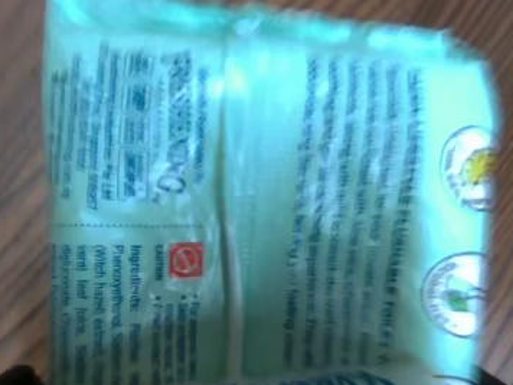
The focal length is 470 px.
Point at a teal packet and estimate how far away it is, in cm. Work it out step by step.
Position in the image: (270, 137)
Opposite edges: (51, 207), (490, 198)
Apparent span = √((490 - 51)² + (207 - 198)²) = 439 px
Physical span ≈ 6.5 cm
Distance from the camera = focal length × physical span / apparent span = 470 × 6.5 / 439 = 7.0 cm
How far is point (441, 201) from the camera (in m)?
0.069
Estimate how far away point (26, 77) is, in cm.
16.8
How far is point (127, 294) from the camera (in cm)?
6.8
